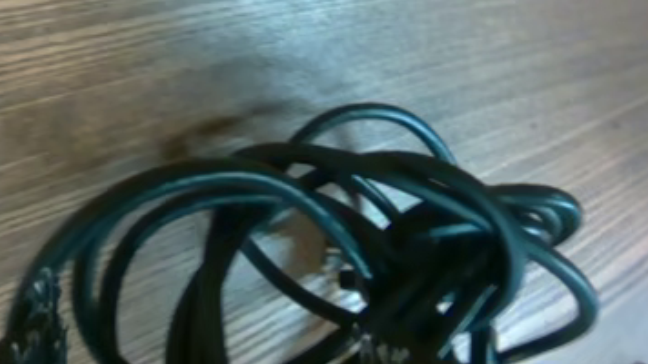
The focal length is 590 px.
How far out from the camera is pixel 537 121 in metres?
0.313

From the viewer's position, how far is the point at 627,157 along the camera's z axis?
390 mm

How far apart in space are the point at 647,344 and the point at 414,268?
0.419m

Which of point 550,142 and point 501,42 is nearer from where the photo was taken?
point 501,42

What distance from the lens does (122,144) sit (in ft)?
0.545

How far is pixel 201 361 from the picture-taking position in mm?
132

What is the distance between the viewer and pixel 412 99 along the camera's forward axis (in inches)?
9.67

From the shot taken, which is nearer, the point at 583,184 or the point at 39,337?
the point at 39,337

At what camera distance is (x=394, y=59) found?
0.764ft

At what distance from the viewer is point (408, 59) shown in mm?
238

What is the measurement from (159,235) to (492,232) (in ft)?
0.318

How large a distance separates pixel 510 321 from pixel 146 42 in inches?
10.46

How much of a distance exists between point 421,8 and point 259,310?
0.431ft

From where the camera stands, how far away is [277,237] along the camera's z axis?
21.7 centimetres

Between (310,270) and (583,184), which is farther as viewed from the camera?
(583,184)

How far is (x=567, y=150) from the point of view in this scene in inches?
13.37

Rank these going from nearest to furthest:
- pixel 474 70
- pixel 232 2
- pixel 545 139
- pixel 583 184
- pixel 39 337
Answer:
pixel 39 337, pixel 232 2, pixel 474 70, pixel 545 139, pixel 583 184

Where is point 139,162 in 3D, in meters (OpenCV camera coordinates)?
(-0.056, -0.006, 0.172)

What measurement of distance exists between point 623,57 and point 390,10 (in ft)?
0.625

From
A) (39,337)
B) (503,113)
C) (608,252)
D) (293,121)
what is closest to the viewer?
(39,337)

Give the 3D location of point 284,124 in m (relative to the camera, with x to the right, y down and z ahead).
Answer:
(-0.014, -0.020, 0.205)

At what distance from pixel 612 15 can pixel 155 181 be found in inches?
11.42

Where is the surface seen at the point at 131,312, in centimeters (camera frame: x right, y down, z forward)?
(-6.1, 4.2, 18.4)
